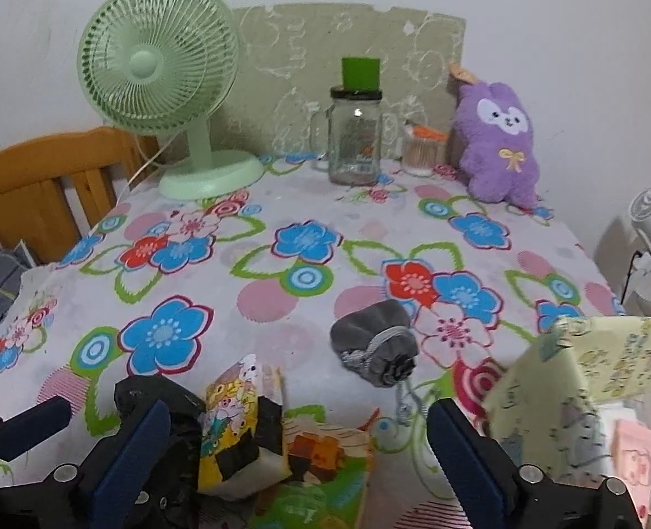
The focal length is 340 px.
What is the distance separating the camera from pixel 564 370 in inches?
4.79

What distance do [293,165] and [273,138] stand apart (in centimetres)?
8.1

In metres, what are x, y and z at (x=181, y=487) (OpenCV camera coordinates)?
(-0.073, 0.113, 0.137)

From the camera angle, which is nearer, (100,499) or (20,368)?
(100,499)

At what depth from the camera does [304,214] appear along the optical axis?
416mm

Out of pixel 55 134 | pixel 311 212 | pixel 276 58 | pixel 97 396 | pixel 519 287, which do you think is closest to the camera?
pixel 97 396

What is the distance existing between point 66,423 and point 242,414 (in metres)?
0.102

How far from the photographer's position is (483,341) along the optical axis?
0.257 metres

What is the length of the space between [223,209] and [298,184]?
0.119 m

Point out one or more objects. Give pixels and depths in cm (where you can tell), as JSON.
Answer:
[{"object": "pale yellow fabric bin", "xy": [632, 371]}, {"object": "small toothpick holder", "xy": [422, 150], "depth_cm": 50.5}, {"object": "green lid", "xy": [361, 74], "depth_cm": 39.9}, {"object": "single grey drawstring pouch", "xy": [376, 349], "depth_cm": 20.7}, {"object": "yellow cartoon-print pack", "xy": [239, 426], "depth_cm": 15.4}, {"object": "green tissue pack", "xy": [316, 504], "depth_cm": 14.0}]

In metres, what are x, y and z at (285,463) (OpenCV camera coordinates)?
(-0.018, 0.094, 0.143)

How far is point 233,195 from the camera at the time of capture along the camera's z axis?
470mm

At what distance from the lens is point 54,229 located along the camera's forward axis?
67.9 centimetres

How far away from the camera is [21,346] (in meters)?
0.234

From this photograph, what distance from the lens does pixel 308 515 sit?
5.26 inches

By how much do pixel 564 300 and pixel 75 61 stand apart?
0.895 meters

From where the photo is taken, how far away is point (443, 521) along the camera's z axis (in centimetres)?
14.6

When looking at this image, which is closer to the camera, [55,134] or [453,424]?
[453,424]
